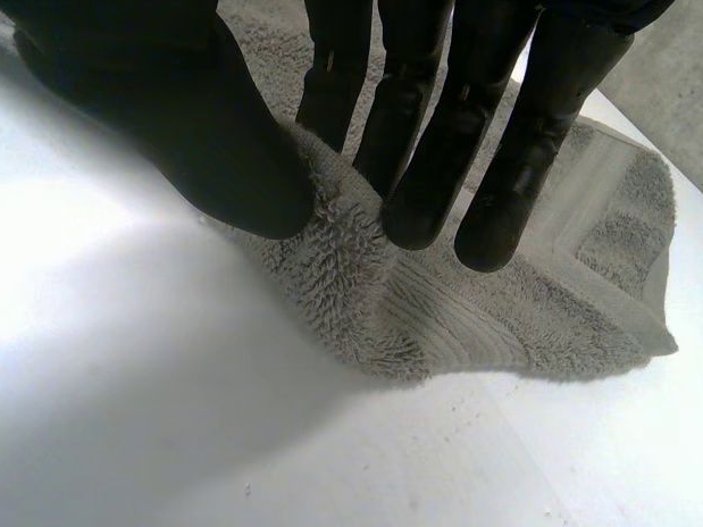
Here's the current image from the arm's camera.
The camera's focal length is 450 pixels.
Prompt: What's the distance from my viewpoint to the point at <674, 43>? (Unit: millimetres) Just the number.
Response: 539

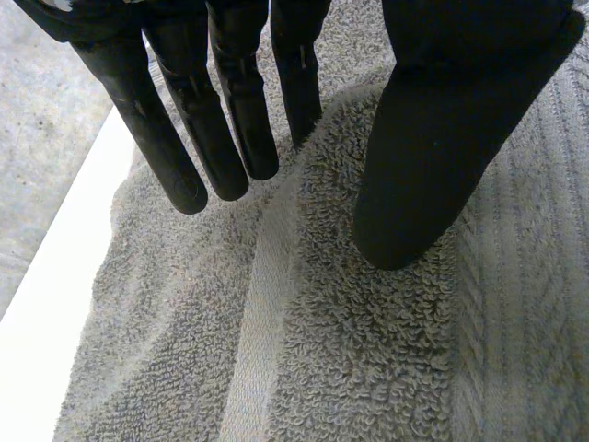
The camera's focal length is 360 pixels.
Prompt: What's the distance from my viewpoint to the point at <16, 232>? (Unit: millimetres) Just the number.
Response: 507

